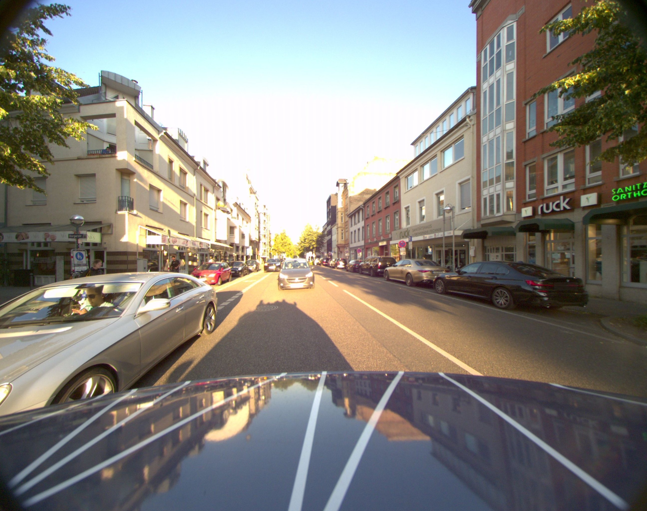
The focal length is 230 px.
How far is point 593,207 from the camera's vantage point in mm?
7965

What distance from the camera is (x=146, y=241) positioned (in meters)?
14.3

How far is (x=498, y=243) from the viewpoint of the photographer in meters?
12.0

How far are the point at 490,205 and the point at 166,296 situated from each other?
50.8ft

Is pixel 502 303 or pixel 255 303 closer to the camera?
pixel 502 303

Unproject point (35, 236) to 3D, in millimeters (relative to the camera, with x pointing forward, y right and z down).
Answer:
(11855, -15090, -1107)

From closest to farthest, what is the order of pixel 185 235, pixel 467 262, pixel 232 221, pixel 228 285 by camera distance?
1. pixel 228 285
2. pixel 467 262
3. pixel 185 235
4. pixel 232 221

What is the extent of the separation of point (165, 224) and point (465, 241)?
20340 millimetres

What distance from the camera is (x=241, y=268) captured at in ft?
67.1

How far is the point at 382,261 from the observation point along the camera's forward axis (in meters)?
18.1

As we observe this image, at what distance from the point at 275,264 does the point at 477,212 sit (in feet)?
63.6

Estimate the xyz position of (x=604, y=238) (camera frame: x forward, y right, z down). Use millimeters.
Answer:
(7758, 9545, -652)

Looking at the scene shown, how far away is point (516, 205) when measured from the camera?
10824 mm

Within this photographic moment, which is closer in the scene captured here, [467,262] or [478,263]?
[478,263]

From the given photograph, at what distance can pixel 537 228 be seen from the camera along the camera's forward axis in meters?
9.34

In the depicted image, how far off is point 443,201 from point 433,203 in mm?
649

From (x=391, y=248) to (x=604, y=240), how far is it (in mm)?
18061

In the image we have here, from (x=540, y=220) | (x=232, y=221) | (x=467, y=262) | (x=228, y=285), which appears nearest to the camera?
(x=540, y=220)

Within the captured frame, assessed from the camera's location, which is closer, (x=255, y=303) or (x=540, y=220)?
(x=255, y=303)

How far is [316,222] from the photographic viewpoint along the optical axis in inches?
2295

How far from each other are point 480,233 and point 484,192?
8.46ft

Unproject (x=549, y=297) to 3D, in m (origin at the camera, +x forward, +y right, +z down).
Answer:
(5.67, 5.61, 0.97)

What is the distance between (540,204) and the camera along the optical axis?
980 centimetres
